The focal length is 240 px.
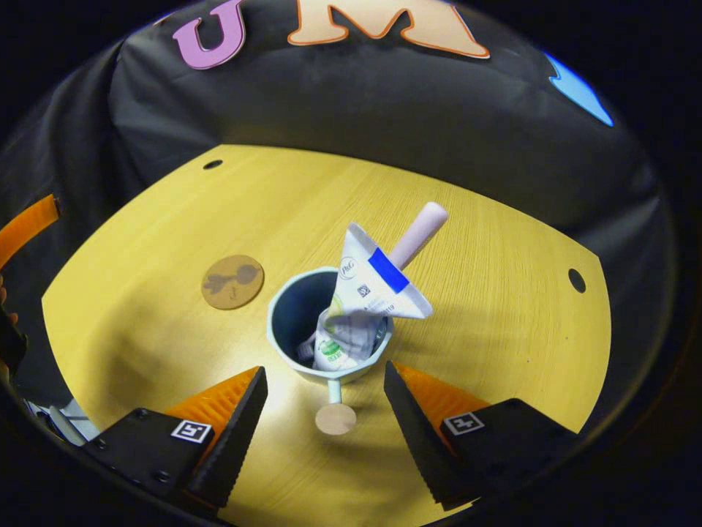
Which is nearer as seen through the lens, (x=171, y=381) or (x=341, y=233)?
(x=171, y=381)

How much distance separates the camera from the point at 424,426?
70 mm

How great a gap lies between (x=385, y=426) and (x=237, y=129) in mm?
742

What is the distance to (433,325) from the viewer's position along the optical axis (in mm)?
224

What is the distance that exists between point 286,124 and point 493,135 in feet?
1.458

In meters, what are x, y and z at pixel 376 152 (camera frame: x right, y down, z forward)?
(0.059, -0.261, 0.438)

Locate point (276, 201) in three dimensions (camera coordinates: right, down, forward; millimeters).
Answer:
(-123, -118, 365)

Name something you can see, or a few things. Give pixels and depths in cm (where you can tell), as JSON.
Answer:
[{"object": "pale blue-grey cup", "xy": [300, 322], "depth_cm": 17.4}, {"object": "crumpled white toothpaste tube", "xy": [366, 293]}, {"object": "pale pink toothbrush handle", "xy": [419, 230], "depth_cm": 10.5}, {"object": "round brown coaster", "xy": [232, 281], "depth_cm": 25.6}, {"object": "wooden desktop", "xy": [498, 293], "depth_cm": 24.7}]

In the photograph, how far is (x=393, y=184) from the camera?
15.97 inches

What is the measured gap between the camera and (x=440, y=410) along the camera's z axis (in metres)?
0.081

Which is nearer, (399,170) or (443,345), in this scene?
(443,345)

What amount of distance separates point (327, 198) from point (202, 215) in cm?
22.3

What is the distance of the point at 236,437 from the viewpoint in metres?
0.062

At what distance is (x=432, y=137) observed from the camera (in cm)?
35.8

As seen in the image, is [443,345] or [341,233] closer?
[443,345]

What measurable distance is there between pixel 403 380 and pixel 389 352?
0.308ft

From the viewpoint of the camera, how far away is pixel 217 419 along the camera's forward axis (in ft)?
0.217

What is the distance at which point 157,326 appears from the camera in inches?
8.08
